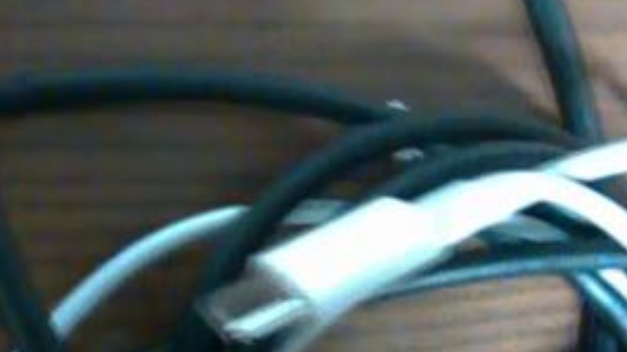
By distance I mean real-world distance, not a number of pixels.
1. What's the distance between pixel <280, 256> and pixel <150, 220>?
2.5 centimetres.
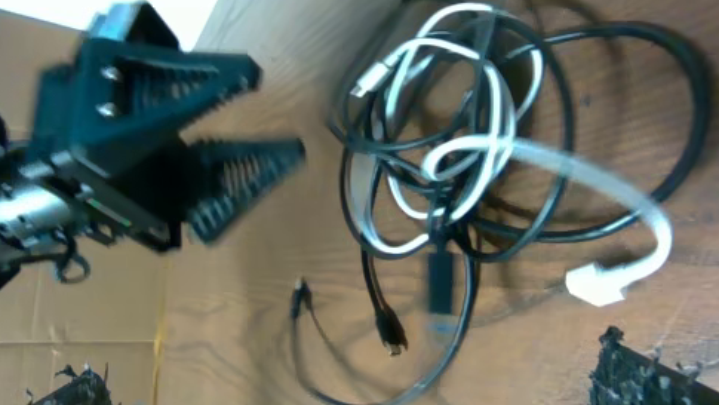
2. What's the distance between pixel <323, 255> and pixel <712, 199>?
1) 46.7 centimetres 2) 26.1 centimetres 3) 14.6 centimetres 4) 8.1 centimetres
2
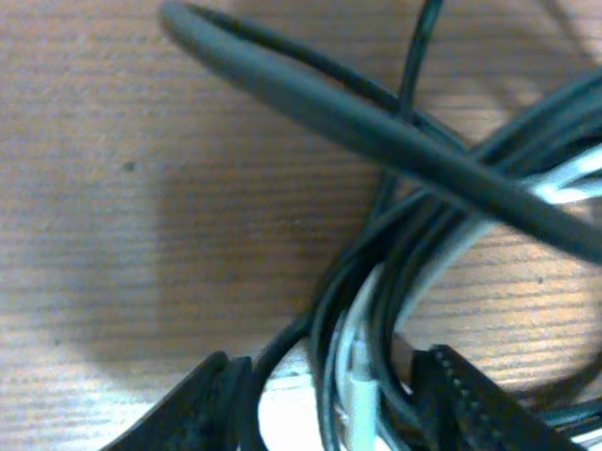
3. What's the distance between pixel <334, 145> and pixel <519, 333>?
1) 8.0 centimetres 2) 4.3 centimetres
1
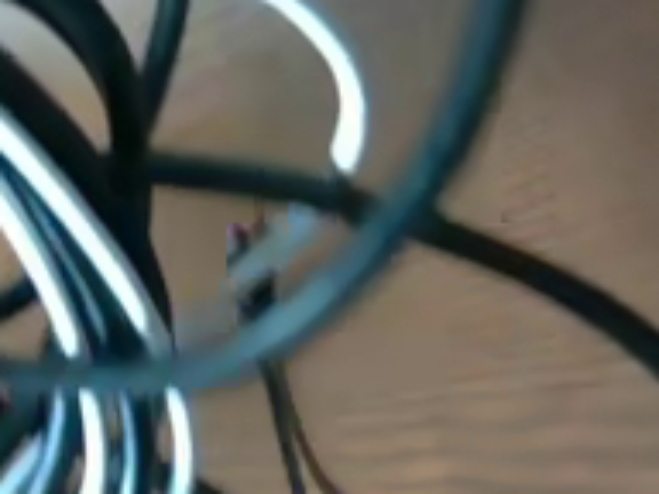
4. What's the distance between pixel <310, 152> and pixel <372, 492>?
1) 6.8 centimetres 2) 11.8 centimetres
2
